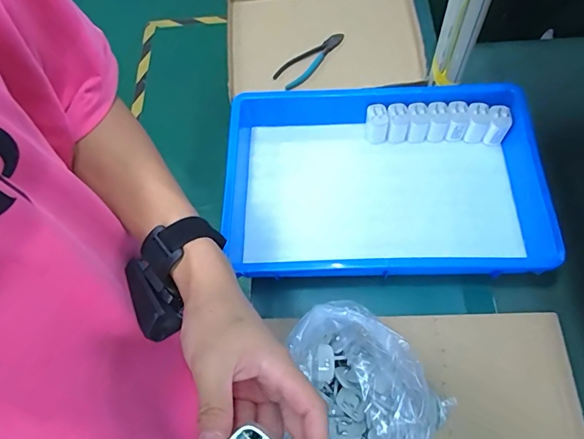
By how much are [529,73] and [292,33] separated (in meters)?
0.463

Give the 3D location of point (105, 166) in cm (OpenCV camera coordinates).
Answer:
(-15.0, -4.3, 35.9)

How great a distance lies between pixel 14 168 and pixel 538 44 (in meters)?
0.936

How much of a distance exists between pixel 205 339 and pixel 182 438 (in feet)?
0.606

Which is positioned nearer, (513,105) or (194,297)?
(194,297)

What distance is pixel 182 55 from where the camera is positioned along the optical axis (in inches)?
81.20

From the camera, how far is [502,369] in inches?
21.53

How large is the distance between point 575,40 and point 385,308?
674mm

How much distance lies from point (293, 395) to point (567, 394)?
16.71 inches

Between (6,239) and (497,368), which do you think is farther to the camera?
(497,368)

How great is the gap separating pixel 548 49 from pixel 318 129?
498 mm

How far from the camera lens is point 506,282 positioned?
0.612 metres

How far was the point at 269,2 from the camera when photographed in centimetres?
84.9

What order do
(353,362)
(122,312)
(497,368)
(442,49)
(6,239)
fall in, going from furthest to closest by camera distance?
1. (442,49)
2. (497,368)
3. (353,362)
4. (122,312)
5. (6,239)

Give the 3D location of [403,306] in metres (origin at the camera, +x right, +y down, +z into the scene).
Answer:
(0.155, 0.120, 0.606)

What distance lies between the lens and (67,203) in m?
0.286

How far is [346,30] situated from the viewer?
837 mm

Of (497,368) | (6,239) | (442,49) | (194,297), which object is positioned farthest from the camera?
(442,49)

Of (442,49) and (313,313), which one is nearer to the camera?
(313,313)

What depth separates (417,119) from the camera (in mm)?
678

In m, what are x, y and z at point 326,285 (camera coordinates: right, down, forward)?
(0.050, 0.094, 0.622)

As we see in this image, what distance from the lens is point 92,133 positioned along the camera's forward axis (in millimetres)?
368

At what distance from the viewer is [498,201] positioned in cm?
66.3
